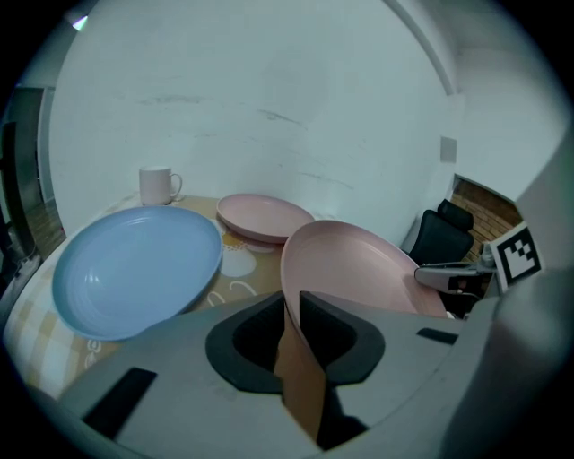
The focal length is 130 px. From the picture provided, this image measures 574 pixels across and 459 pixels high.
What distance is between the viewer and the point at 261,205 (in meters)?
0.398

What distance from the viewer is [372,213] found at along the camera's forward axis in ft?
2.287

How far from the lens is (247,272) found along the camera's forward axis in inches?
7.40

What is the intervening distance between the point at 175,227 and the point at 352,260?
0.300 metres

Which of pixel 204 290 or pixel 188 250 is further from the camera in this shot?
pixel 188 250

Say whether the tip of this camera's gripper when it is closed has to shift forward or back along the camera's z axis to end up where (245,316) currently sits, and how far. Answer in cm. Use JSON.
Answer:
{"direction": "back", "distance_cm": 4.4}

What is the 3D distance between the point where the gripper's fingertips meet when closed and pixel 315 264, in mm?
54

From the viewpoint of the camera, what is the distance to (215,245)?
18.4 cm

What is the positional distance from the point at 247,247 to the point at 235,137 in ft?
1.066

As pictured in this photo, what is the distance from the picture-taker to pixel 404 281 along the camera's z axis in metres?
0.168

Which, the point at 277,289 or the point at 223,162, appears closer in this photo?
the point at 277,289

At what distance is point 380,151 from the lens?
516mm

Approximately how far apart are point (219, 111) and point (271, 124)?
155 mm

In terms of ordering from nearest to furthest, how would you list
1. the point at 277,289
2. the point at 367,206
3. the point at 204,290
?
the point at 204,290 < the point at 277,289 < the point at 367,206

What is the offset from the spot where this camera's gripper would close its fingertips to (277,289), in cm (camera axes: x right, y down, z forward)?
(-2.6, 3.2, 6.9)

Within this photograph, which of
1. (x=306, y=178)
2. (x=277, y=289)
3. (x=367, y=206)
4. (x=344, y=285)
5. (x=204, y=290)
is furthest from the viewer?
(x=367, y=206)

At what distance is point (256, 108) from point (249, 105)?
2.2 centimetres

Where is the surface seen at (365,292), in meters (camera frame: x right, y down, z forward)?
(0.100, 0.086, 0.157)

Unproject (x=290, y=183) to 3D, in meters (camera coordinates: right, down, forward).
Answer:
(0.000, -0.157, 0.459)

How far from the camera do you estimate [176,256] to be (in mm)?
159

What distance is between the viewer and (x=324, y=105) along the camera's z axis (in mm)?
354

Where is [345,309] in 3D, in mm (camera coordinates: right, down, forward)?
(35, 52, 74)

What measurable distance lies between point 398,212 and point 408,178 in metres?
0.247

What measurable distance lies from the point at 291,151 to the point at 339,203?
1.015 feet

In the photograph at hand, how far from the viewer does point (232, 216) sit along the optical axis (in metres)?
0.307

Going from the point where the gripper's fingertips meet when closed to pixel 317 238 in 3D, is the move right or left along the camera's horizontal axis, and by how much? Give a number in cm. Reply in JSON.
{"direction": "right", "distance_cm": 3.0}

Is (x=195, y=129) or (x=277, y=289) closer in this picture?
(x=277, y=289)
